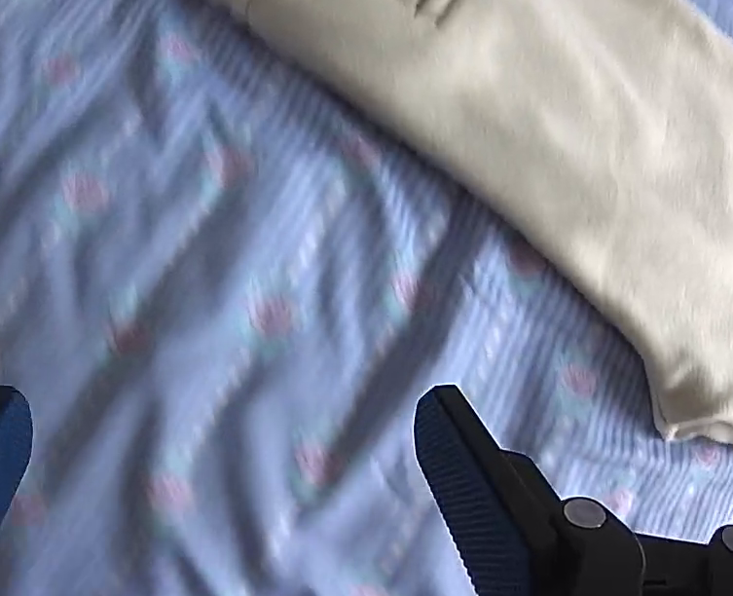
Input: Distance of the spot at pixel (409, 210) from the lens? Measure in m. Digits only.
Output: 0.268
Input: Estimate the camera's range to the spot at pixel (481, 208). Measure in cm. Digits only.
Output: 27.5
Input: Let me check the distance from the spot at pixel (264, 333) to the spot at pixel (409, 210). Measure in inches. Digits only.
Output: 3.3
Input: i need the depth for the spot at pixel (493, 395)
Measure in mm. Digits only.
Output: 258
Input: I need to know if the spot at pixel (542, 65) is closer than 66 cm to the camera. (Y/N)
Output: Y
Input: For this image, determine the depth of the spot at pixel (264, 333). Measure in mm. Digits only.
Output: 241
